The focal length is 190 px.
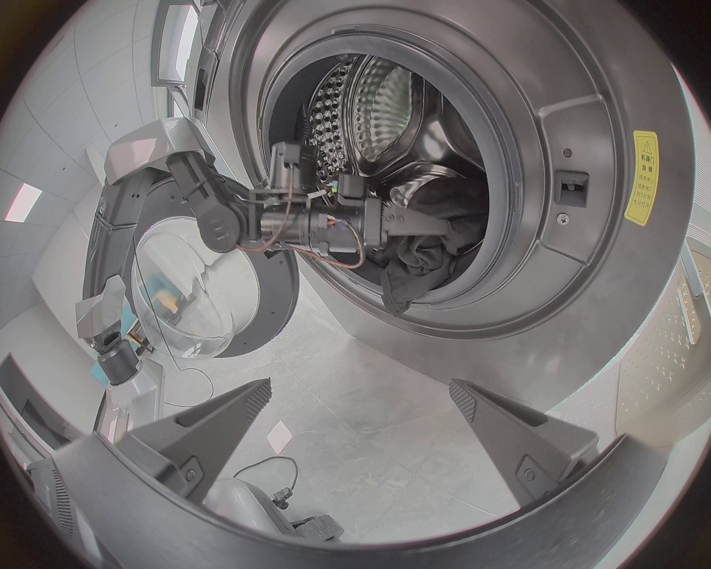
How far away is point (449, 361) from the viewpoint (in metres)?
0.32

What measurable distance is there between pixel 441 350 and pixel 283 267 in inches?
13.00

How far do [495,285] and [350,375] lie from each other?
51.8 centimetres

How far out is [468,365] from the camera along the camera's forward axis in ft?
0.93

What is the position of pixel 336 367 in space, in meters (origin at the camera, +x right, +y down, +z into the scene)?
(-0.066, 0.278, 0.603)

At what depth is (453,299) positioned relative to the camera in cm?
20.9

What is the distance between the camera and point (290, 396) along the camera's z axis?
1.904 ft

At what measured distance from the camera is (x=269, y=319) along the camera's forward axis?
0.42 metres

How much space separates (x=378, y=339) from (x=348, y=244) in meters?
0.36

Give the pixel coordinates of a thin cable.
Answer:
(296,471)

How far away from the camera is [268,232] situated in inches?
7.32

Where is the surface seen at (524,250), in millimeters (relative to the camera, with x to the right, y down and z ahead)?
(129, -25, 117)

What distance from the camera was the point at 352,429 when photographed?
432mm

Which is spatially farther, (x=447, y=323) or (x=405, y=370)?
(x=405, y=370)

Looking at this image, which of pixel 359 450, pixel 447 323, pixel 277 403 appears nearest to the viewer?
pixel 447 323

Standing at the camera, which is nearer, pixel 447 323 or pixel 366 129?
pixel 447 323

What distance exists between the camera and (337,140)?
430mm

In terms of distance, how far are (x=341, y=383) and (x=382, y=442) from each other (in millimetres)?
218
